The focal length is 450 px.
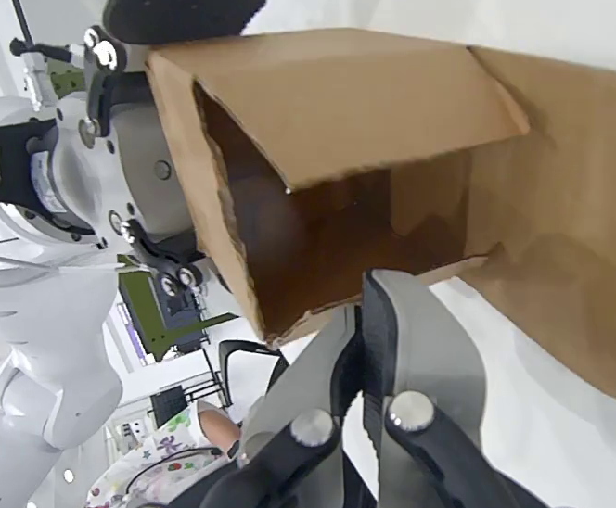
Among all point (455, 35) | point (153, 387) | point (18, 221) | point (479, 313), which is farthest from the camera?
point (153, 387)

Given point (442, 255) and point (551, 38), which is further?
point (442, 255)

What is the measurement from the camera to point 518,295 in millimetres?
134

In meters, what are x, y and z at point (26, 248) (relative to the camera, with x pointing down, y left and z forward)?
(-0.004, 0.178, 0.304)

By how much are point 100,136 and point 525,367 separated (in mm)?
188

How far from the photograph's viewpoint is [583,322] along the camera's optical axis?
0.373ft

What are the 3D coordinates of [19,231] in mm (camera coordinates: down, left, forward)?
(-13, 159, 265)

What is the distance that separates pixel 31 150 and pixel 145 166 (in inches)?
3.05

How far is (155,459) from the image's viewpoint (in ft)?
3.322

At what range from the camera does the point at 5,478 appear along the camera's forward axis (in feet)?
1.604

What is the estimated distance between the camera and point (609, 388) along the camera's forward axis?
11.1cm

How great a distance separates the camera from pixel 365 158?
10.3 cm

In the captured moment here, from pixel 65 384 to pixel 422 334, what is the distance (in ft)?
1.563

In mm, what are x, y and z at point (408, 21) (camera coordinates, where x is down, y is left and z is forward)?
(-82, -34, 156)

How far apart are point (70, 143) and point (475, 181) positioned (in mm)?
180

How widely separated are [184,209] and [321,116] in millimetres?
122

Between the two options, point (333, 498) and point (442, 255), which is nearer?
point (333, 498)

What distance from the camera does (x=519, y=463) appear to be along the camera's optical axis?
17.0 centimetres

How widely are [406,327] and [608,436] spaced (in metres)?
0.086

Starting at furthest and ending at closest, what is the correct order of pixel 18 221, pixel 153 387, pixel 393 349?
pixel 153 387
pixel 18 221
pixel 393 349

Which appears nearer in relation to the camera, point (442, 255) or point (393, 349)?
point (393, 349)

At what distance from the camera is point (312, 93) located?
0.369ft

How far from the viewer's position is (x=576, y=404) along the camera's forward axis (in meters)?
0.129
